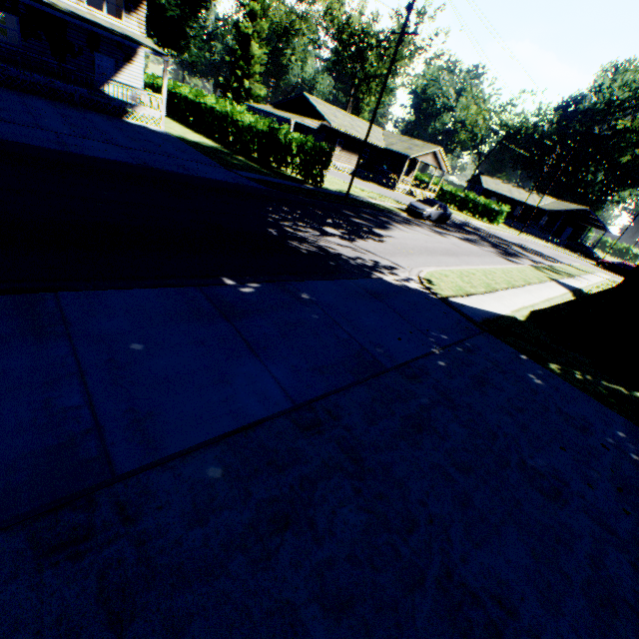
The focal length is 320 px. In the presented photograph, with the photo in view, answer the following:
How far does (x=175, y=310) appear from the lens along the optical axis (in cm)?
521

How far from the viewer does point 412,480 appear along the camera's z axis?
3.88m

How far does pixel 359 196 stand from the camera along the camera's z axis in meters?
25.6

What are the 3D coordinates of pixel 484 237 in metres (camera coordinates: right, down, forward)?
(15.31, -7.63, 29.61)

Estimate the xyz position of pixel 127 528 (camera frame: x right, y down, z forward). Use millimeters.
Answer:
(-1560, 1698, 2594)

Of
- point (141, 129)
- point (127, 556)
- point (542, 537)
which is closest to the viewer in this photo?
point (127, 556)

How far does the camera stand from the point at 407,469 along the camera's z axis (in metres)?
3.99

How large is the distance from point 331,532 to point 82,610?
1947mm

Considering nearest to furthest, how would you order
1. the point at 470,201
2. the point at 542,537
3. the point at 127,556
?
1. the point at 127,556
2. the point at 542,537
3. the point at 470,201

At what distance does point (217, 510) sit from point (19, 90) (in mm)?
27175

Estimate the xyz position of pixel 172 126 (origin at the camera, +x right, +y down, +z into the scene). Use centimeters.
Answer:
(-1242, -1629, 2694)

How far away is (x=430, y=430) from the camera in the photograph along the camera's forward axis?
187 inches

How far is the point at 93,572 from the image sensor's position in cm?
231

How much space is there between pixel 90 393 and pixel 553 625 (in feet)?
16.8

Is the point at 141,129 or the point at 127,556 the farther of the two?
the point at 141,129

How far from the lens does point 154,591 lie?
2328 millimetres

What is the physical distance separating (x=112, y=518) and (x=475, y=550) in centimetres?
352

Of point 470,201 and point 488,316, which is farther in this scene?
point 470,201

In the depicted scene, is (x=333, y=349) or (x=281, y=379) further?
(x=333, y=349)

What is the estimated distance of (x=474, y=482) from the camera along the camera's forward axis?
13.6 feet

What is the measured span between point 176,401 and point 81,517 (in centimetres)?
135

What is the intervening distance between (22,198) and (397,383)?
347 inches

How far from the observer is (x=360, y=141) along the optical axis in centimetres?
4041
